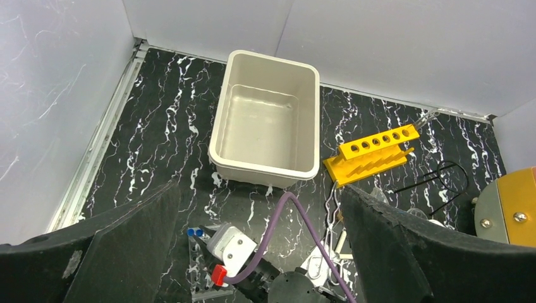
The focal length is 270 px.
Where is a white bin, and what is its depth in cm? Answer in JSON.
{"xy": [265, 139], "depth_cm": 69.7}
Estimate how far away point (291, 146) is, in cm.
69.2
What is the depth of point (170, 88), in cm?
71.5
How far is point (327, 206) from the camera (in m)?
0.656
